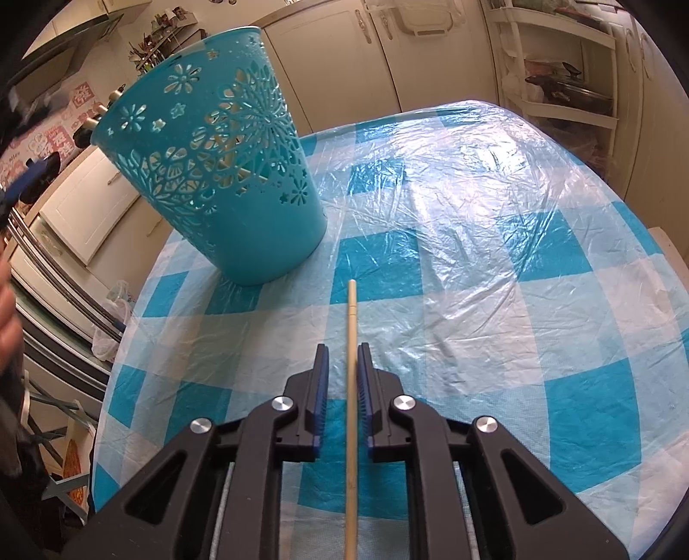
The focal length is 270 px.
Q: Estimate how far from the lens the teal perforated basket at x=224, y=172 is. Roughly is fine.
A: 118 millimetres
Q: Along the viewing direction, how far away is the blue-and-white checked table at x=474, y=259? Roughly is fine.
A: 142 millimetres
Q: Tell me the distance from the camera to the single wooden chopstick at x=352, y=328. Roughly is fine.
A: 140 millimetres
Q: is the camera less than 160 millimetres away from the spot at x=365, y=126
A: no
